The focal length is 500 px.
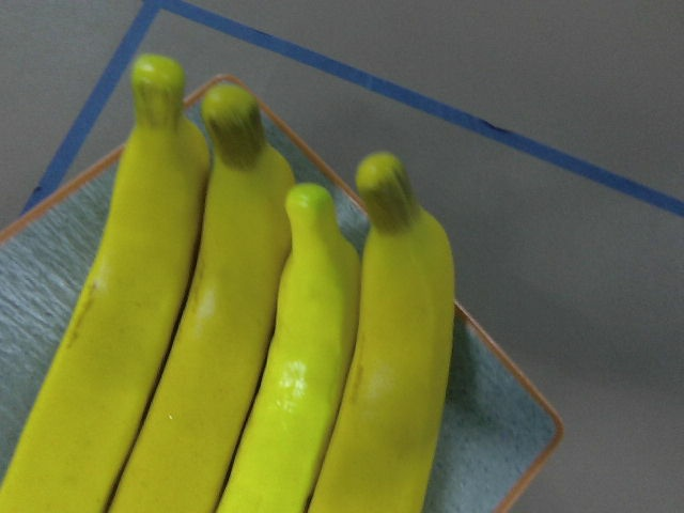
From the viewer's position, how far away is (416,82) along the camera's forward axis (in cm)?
30.0

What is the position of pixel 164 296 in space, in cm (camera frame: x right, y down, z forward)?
(-6.1, 1.3, 17.0)

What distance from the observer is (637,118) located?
0.311 m

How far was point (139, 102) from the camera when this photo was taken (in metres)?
0.159

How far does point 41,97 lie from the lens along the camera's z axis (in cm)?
27.2

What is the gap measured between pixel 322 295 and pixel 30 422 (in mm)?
105

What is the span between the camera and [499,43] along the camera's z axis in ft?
1.028

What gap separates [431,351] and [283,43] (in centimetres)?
21.6

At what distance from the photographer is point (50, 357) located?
0.188 meters

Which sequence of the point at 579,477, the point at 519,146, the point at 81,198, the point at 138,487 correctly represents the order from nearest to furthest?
1. the point at 138,487
2. the point at 81,198
3. the point at 579,477
4. the point at 519,146

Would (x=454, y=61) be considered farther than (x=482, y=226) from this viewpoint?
Yes

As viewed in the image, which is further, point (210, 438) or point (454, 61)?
point (454, 61)

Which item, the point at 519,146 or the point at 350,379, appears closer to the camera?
the point at 350,379

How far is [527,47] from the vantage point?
0.315m

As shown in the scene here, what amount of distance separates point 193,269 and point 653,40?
336mm

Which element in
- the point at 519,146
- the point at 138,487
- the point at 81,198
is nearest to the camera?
the point at 138,487

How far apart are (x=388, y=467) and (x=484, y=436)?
0.171ft

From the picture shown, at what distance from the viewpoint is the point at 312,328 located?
6.58 inches

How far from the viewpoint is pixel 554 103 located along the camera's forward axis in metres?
0.307

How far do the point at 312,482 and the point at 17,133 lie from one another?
9.47 inches

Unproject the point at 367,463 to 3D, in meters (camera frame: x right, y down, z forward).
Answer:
(0.008, 0.066, 0.159)

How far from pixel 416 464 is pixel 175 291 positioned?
0.100 m

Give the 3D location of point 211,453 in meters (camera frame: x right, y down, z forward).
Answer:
(-0.043, 0.064, 0.163)
